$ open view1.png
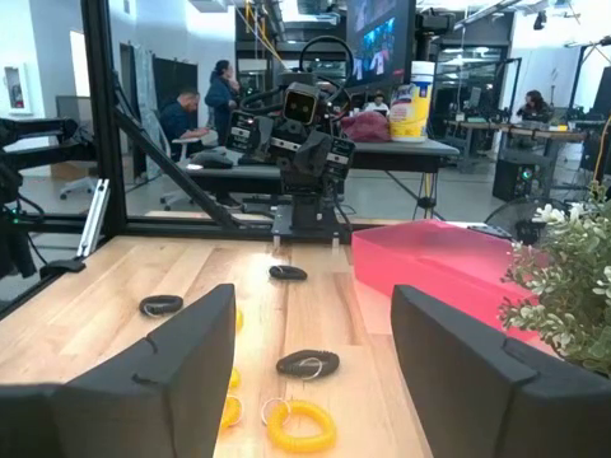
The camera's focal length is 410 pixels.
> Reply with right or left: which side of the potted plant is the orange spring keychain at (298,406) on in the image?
Left
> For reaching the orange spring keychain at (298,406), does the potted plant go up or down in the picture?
Down
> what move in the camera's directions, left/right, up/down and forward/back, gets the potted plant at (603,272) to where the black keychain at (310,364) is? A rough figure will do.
164 millimeters left, 106 millimeters down and 162 millimeters forward
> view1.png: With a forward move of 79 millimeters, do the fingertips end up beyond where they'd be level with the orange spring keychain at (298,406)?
No
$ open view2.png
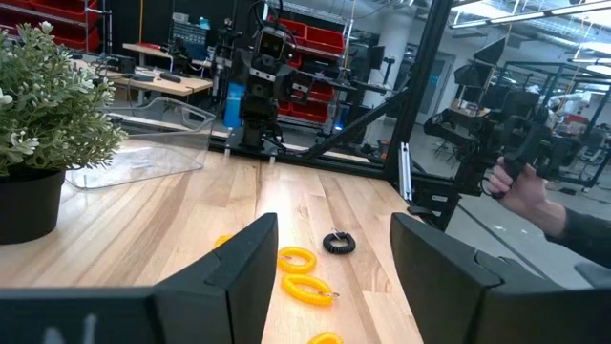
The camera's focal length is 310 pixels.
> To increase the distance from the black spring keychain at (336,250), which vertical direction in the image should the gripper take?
Up
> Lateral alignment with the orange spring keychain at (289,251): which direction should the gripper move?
Left
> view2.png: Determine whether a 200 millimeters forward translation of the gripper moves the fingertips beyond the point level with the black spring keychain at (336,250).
No
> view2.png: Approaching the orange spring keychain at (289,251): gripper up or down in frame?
Down
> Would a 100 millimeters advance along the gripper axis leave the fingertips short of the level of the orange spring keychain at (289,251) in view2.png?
Yes
